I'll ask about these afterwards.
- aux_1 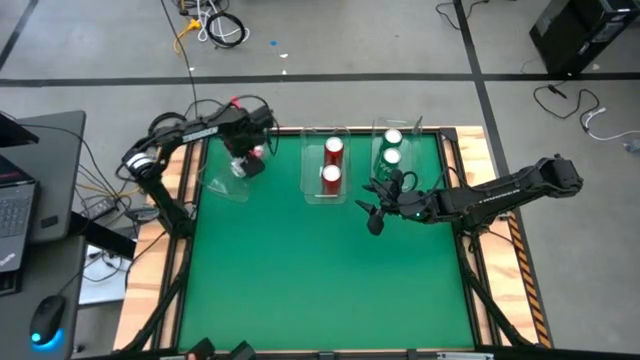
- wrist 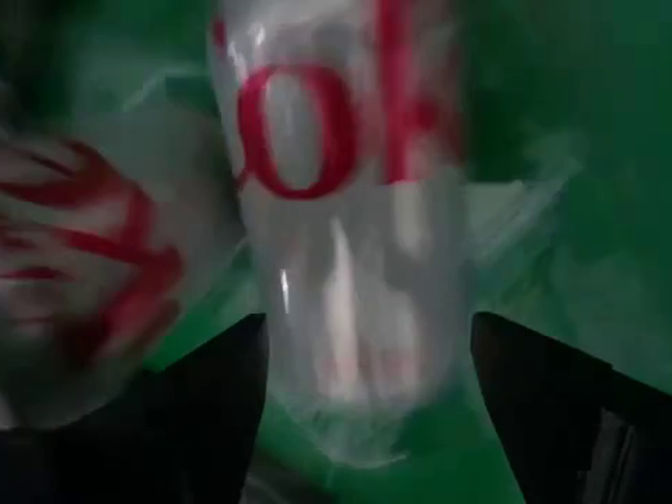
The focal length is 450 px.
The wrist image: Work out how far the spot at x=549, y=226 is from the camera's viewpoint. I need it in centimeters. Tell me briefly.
Roughly 17.3 centimeters.
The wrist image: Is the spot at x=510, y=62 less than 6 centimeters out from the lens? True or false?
False.
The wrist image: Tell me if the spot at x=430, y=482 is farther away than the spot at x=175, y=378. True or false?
True.
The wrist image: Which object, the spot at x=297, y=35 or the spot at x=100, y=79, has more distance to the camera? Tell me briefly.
That's the spot at x=100, y=79.
